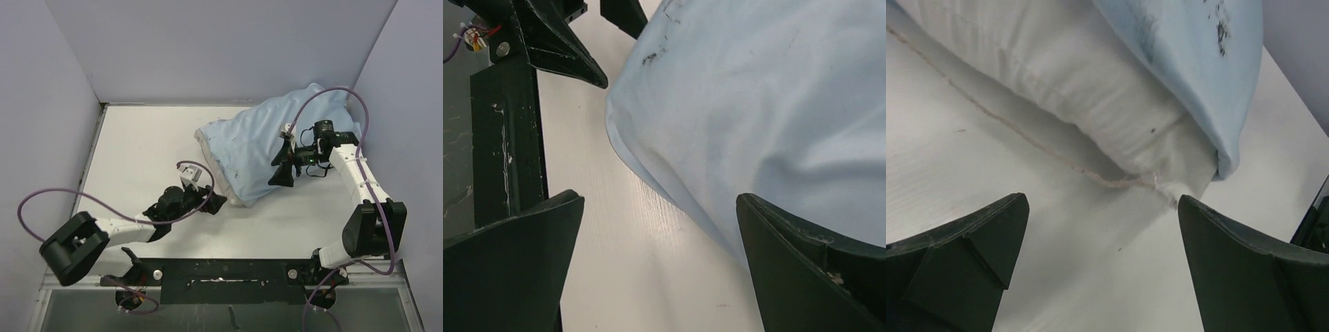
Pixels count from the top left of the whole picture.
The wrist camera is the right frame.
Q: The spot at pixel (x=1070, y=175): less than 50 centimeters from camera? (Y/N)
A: Y
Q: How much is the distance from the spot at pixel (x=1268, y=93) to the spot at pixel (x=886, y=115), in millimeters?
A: Just about 540 millimeters.
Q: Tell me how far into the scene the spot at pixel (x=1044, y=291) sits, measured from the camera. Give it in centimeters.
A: 20.5 centimeters from the camera.
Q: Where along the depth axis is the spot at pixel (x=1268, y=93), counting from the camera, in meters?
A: About 0.482 meters from the camera.
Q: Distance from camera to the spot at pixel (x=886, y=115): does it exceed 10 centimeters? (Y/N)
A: Y
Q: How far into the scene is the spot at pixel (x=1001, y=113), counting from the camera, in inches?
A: Around 9.4 inches.
